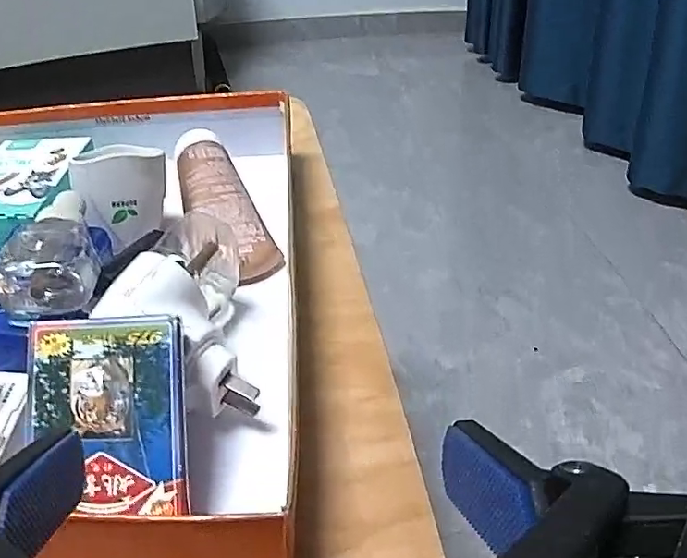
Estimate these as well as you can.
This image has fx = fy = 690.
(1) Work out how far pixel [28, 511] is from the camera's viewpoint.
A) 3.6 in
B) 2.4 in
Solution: A
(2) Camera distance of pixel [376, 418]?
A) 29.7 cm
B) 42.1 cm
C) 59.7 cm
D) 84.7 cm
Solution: A
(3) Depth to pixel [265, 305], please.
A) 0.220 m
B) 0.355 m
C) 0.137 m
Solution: B
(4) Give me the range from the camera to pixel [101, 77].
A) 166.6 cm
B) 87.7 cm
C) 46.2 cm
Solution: A
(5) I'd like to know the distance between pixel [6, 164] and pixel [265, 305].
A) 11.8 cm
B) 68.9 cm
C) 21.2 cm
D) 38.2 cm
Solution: C
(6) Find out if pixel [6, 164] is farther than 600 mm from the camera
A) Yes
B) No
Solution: B
